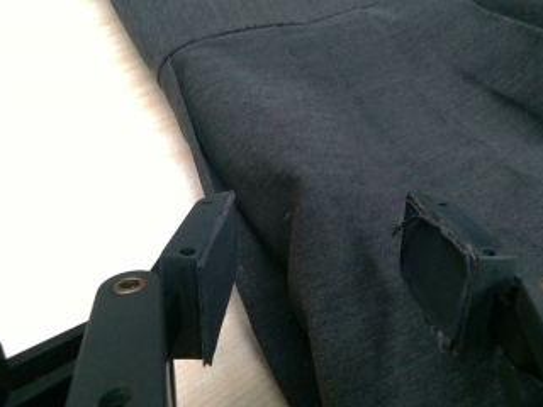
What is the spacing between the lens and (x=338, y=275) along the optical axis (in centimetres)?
10.6

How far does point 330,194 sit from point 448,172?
0.07 m

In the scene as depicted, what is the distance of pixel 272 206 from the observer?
132 millimetres

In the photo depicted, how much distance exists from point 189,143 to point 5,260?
78 mm

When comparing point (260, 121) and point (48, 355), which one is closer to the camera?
point (48, 355)

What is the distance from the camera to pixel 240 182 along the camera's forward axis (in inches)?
5.64

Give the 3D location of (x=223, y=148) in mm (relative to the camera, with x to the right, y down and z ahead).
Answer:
(-19, -22, 150)

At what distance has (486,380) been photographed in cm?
8.9

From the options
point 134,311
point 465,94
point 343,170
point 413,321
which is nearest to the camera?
point 134,311

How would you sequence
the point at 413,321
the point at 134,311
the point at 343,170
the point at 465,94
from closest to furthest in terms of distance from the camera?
the point at 134,311, the point at 413,321, the point at 343,170, the point at 465,94

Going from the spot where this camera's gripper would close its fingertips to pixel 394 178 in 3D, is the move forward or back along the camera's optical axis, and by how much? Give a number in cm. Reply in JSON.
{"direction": "forward", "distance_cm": 4.0}

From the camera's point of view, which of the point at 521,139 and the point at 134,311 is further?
the point at 521,139

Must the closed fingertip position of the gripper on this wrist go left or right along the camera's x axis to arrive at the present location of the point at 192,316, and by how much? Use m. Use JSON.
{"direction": "left", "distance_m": 0.031}

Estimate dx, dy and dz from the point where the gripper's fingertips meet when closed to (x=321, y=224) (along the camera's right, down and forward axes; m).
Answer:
(0.000, 0.005, 0.004)

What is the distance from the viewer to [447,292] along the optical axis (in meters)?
0.08

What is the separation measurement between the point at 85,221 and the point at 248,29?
0.423 feet

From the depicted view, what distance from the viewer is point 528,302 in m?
0.06

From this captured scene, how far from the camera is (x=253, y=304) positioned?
0.12m

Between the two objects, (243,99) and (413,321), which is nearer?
(413,321)

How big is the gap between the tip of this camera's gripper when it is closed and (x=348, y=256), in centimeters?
1.6

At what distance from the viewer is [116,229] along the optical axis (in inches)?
5.66

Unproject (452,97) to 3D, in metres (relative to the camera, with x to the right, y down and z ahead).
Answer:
(0.093, -0.055, 0.184)

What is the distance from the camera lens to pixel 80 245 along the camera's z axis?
0.14 metres

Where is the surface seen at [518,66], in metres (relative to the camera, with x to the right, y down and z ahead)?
(0.133, -0.074, 0.190)

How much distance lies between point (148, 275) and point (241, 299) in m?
0.05

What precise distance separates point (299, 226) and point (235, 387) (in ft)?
0.17
